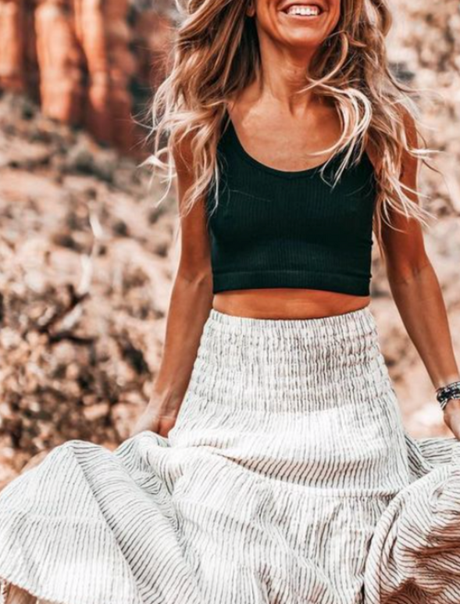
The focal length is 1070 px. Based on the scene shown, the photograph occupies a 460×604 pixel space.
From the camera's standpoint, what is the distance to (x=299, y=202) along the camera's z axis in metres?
2.70

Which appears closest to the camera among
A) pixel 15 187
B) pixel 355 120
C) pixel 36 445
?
pixel 355 120

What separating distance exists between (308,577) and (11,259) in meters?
5.38

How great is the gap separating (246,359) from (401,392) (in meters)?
8.93

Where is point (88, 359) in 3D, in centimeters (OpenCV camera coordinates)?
(-90, 37, 692)

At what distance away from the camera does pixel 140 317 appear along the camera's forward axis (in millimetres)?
9188

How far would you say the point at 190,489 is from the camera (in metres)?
2.43

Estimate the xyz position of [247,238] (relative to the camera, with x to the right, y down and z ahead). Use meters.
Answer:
(0.05, -0.16, 2.73)

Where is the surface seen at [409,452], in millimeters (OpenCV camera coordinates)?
(477, 398, 2809)

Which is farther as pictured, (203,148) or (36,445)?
(36,445)

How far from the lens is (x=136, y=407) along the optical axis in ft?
22.2

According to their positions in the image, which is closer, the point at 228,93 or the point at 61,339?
the point at 228,93

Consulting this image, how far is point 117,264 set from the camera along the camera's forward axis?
51.1ft

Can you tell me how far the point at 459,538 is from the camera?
7.44ft

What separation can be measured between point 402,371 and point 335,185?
9261mm

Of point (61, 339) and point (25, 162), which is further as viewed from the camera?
point (25, 162)

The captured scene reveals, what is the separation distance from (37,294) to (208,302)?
181 inches

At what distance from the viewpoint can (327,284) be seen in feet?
8.80

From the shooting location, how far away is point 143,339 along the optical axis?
7.48 metres

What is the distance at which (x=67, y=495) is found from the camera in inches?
89.6

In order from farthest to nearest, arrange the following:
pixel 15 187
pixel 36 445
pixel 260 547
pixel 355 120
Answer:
pixel 15 187 → pixel 36 445 → pixel 355 120 → pixel 260 547

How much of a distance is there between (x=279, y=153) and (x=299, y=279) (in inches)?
13.5

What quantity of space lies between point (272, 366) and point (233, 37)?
3.09 ft
